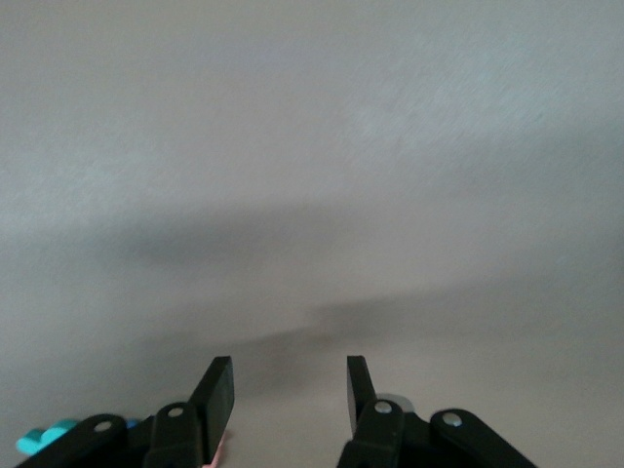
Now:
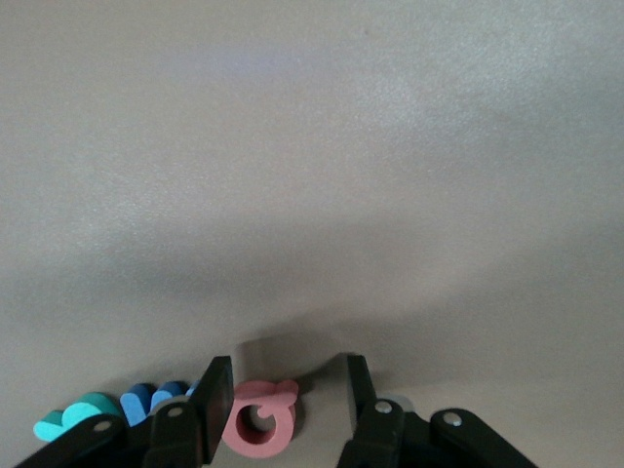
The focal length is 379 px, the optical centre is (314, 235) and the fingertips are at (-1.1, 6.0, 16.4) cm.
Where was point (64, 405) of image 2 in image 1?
[45, 425]
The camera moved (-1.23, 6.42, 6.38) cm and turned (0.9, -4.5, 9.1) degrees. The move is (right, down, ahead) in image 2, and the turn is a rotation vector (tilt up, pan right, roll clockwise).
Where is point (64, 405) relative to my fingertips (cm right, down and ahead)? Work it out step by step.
Match in image 1: (45, 425)
Lens distortion: small
Corrected for the turn = (45, 425) rotated by (-0.9, 4.5, -9.1) degrees = (117, 460)
Parallax in y = 460 - 405 = 55 px
Pixels from centre = 460 - 235 = 225 px
Depth = (focal length * move down - pixels from centre * move ahead) / parallax = (379 * 6.42 - 225 * 6.38) / 55 = (2433.18 - 1435.5) / 55 = 997.68 / 55 = 18.1 cm
Right of the camera ≈ -12.1 cm
Down from the camera ≈ 8.2 cm
From the fingertips = (right, down, depth) - fingertips = (-12.1, 8.2, 18.1) - (-1.1, 6.0, 16.4) = (-11.0, 2.2, 1.7) cm
Is that point where the fingertips would close? no
